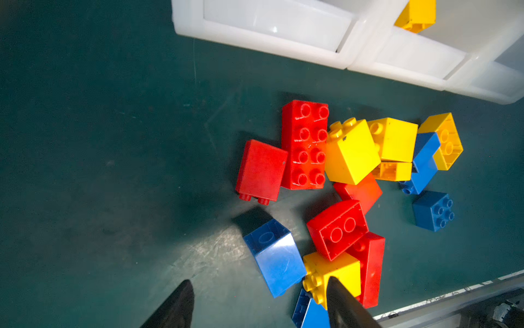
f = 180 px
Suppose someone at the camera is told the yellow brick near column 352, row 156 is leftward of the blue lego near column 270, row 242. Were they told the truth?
no
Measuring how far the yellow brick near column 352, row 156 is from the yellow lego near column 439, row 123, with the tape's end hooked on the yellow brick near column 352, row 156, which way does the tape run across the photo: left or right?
right
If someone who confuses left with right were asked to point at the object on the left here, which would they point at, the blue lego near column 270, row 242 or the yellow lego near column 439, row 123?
the yellow lego
